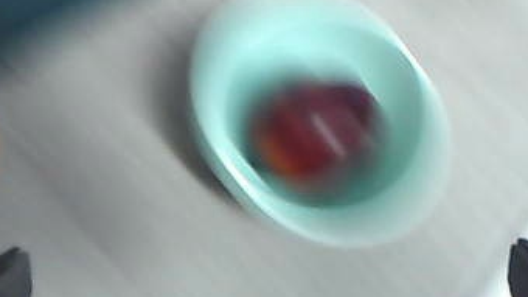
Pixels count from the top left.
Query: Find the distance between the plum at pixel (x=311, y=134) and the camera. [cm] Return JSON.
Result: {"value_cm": 33.0}
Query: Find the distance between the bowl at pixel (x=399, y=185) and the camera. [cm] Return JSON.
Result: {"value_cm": 34.6}
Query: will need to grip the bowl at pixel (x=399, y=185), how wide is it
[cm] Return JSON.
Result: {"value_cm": 16.3}
